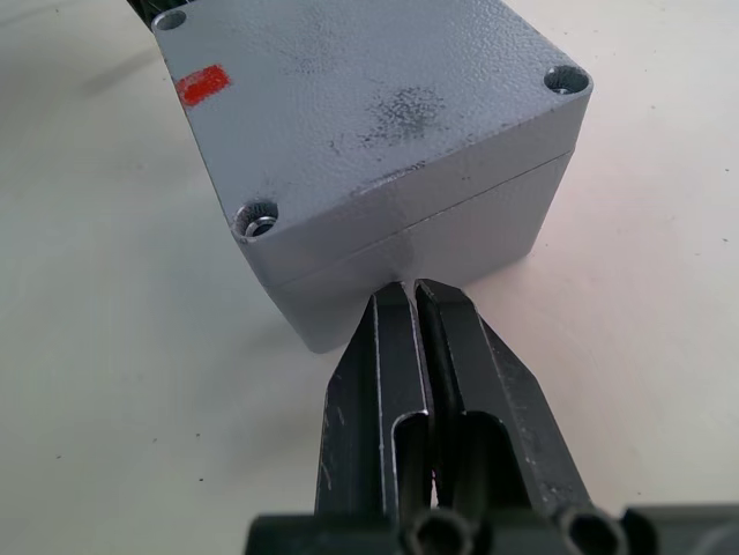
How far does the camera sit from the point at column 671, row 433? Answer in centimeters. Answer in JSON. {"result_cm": 9.8}
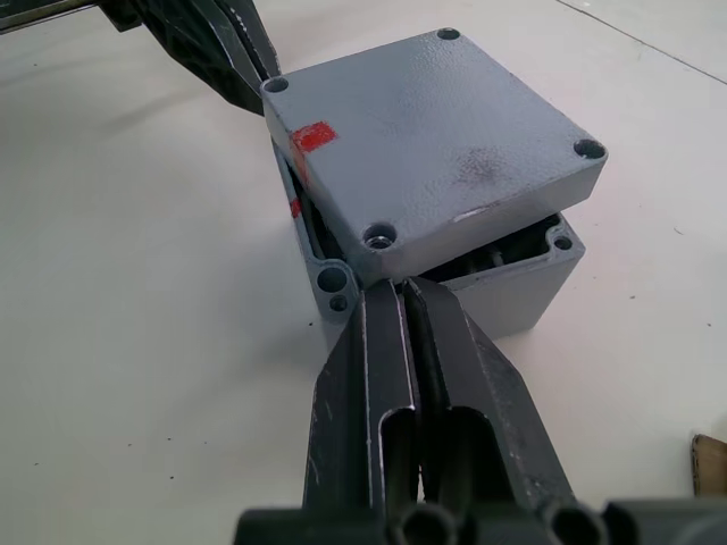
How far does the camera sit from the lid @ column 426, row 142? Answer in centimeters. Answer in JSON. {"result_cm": 11.0}
